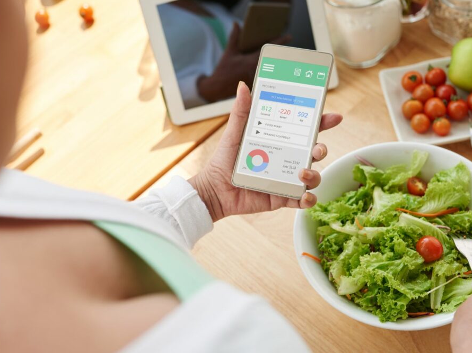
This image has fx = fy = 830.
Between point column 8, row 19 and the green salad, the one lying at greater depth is the green salad.
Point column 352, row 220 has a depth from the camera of 921 millimeters.
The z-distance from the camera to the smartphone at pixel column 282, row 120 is 910 millimeters.
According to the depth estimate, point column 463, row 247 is 865 millimeters from the camera.
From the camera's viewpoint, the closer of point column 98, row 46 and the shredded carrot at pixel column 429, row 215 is the shredded carrot at pixel column 429, row 215.
